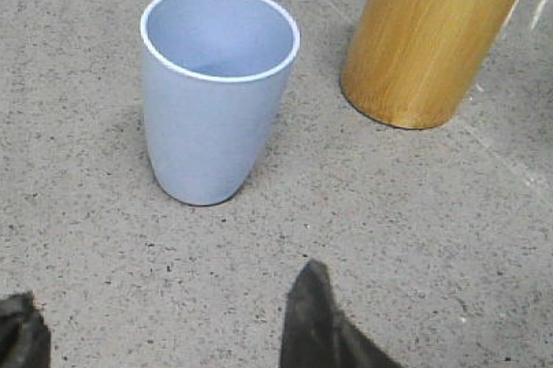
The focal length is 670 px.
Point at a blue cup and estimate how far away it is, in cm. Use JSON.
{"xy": [222, 45], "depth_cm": 37.3}
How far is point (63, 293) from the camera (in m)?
0.346
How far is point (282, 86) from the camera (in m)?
0.324
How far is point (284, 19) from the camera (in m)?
0.338
